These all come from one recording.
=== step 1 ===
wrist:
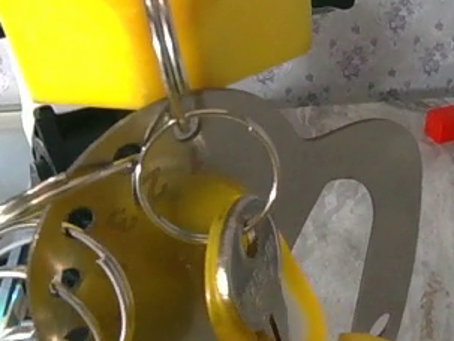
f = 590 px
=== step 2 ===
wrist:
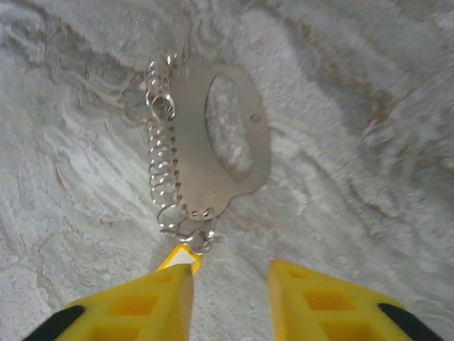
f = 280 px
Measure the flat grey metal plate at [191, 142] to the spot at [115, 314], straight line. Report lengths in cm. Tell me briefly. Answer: Estimated: 17.3 cm.
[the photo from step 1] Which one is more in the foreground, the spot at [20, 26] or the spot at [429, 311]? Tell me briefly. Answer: The nearer one is the spot at [20, 26].
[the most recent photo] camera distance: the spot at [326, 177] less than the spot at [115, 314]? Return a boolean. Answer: false
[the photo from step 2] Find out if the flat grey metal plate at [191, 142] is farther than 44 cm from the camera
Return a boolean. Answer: false
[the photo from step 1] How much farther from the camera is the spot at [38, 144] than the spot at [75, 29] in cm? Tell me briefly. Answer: 32.2 cm.
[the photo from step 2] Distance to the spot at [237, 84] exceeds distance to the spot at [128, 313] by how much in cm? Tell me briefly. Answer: The gap is 17.2 cm.
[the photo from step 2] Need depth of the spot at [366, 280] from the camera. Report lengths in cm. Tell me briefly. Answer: Looks like 18.3 cm.
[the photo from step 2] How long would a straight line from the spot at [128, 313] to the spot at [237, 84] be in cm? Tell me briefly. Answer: Somewhere around 20.9 cm.
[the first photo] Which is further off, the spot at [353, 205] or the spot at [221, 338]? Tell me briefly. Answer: The spot at [353, 205] is further.
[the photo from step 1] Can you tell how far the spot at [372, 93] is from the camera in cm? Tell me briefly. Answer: 79.2 cm from the camera.
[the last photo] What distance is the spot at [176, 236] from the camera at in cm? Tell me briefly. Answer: 20.3 cm.
